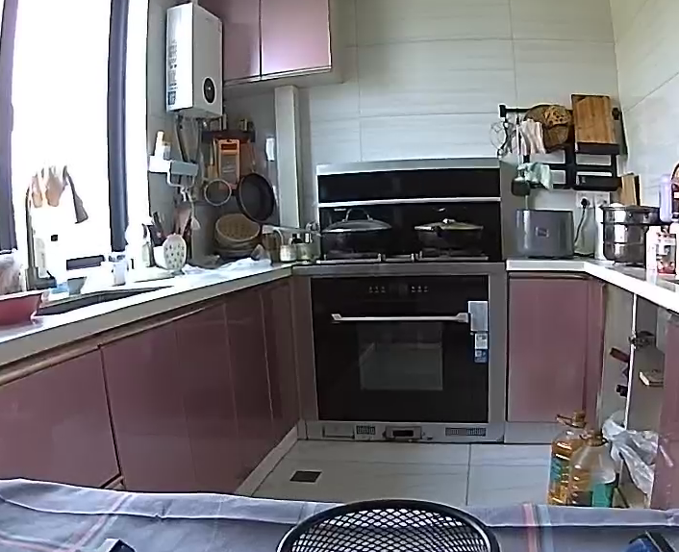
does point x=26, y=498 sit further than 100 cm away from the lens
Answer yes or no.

No.

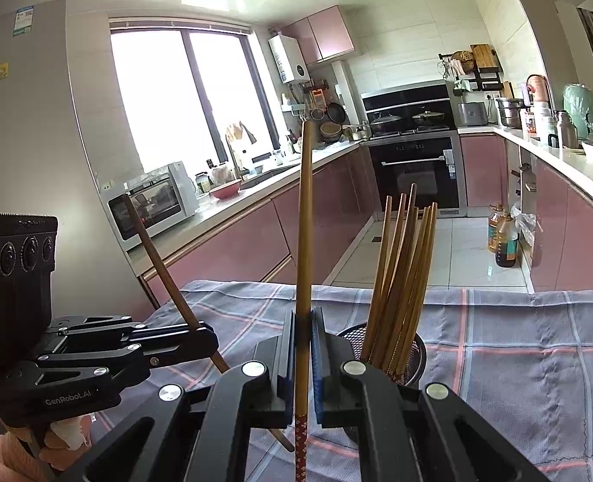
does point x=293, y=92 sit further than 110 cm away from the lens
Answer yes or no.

Yes.

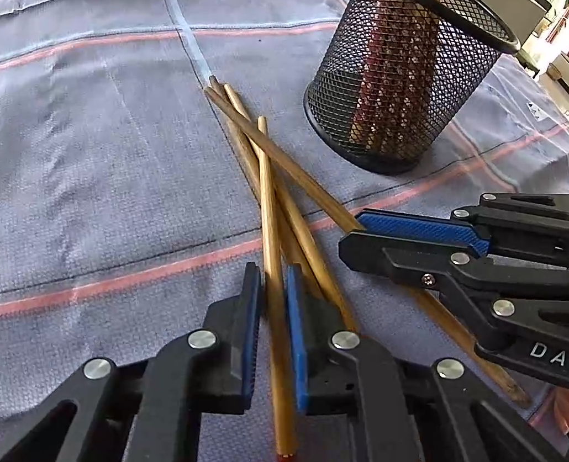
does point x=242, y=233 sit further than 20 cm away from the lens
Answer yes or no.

No.

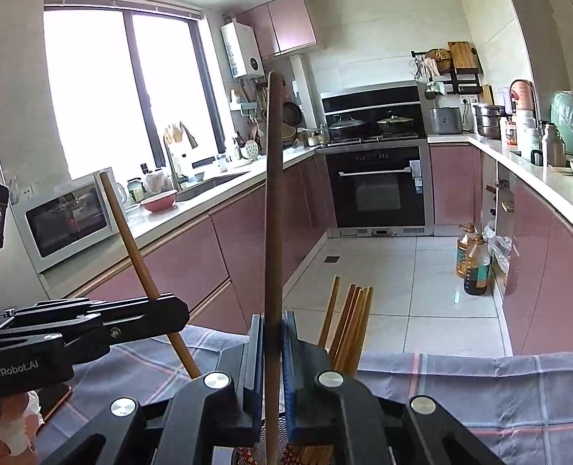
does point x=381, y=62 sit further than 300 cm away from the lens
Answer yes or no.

No.

